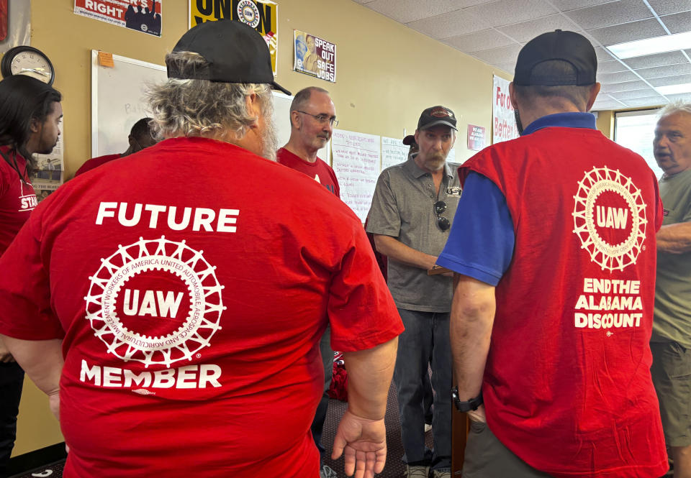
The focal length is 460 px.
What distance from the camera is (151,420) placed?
723mm

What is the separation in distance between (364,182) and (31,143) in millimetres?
2710

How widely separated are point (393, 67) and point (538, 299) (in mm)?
3775

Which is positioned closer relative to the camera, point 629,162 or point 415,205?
point 629,162

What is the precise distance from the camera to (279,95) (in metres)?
3.28

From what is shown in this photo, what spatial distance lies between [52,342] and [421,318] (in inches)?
58.5

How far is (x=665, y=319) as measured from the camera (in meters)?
1.72

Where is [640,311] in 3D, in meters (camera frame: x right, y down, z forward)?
(0.64, 0.16, 1.01)

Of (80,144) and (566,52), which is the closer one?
(566,52)

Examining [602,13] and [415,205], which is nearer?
[415,205]

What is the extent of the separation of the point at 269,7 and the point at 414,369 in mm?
2603

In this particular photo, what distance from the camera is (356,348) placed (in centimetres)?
84

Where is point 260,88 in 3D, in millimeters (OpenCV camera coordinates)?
(-158, -282, 870)

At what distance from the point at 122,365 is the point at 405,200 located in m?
1.59

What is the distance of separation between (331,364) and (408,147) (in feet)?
9.75

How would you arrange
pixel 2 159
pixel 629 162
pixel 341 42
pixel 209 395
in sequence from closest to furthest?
pixel 209 395
pixel 629 162
pixel 2 159
pixel 341 42

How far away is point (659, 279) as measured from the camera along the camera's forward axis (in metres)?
1.75

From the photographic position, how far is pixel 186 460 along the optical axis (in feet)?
2.38

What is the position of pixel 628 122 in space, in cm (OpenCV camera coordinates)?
(483, -199, 793)

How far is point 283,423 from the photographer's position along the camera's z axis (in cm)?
79

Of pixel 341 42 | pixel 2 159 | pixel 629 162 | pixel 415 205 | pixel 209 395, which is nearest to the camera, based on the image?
pixel 209 395

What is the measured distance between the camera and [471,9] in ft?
13.5

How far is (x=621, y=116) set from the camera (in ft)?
26.1
